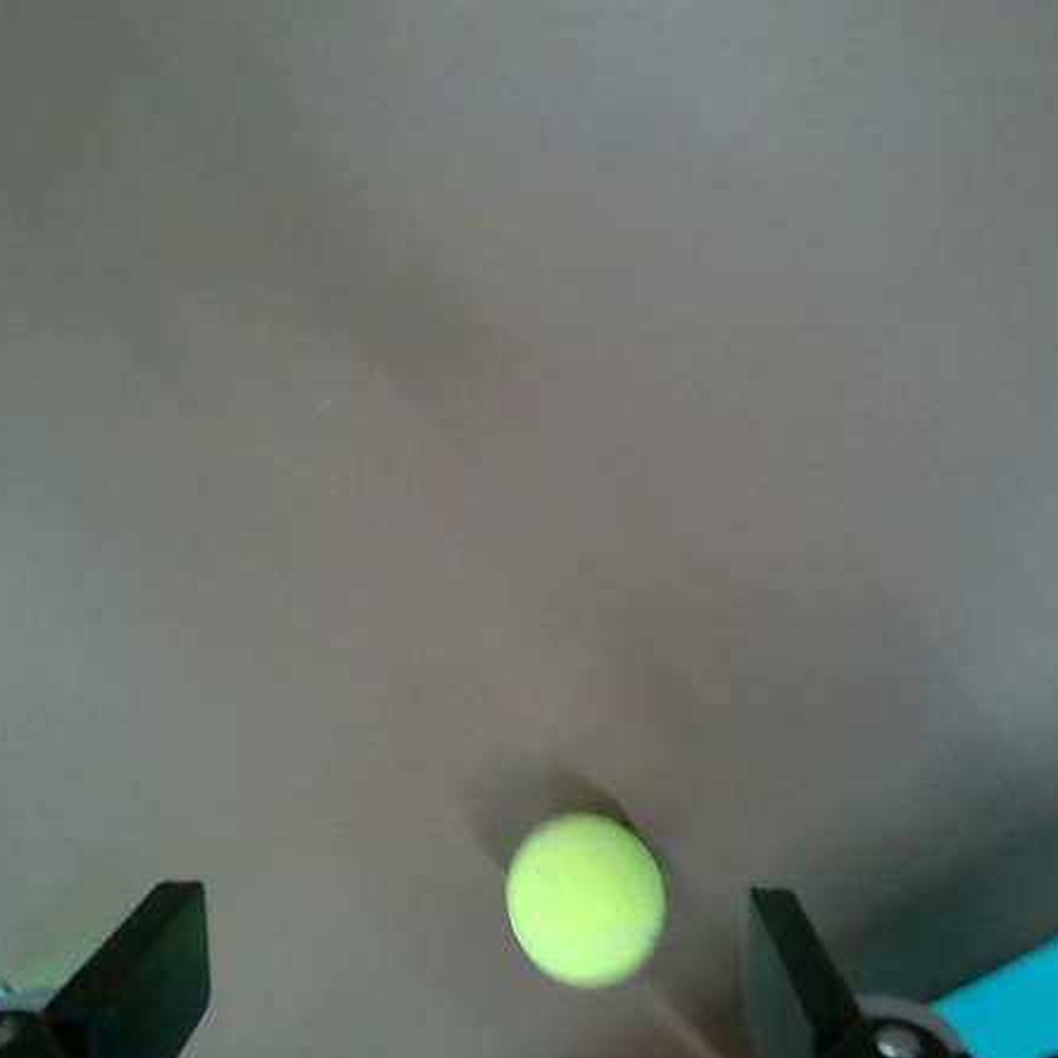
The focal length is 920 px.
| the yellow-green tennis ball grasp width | 6.6 centimeters. |
